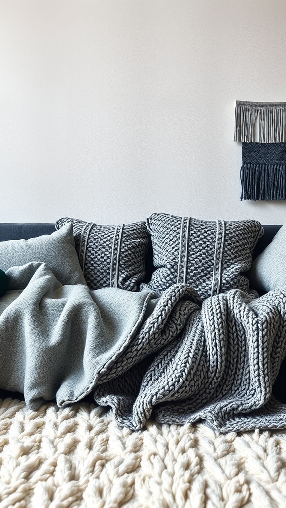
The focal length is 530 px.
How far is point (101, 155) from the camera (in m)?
2.861
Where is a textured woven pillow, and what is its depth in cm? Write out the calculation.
Pixel: (201, 253)
Endpoints: (154, 251), (251, 255)
Apparent size = sqrt((251 - 154)^2 + (255 - 251)^2) = 97 px
Physical size ≈ 43.0 cm
Distance from the camera = focal length * physical size / apparent size = 530 * 43.0 / 97 = 234.9 cm
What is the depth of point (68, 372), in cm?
181.9
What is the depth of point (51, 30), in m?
2.864
